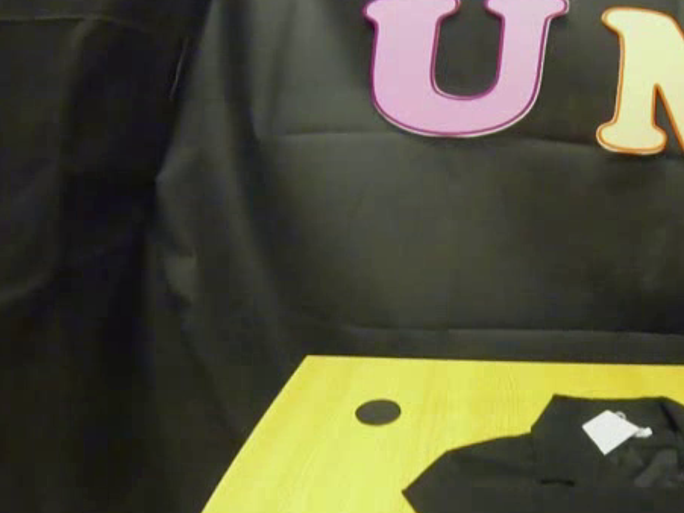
What's the camera depth reading for the black garment located at (x=666, y=498)? Use centimetres. No need to be exact. Answer in a sentence.
=> The distance from the camera to the black garment located at (x=666, y=498) is 25 centimeters.
Give me the range from the camera to the spot at (x=203, y=243). Use centimetres. No need to be exact. Answer in a sentence.
=> The spot at (x=203, y=243) sits 86 centimeters from the camera.
How far away does the spot at (x=630, y=267) sit from the point where this was shot? Use centimetres. No need to be exact. Answer in a sentence.
=> The distance from the camera to the spot at (x=630, y=267) is 66 centimeters.
does the spot at (x=179, y=386) sit further than 40 centimeters away from the lens
True or false?
=> True.
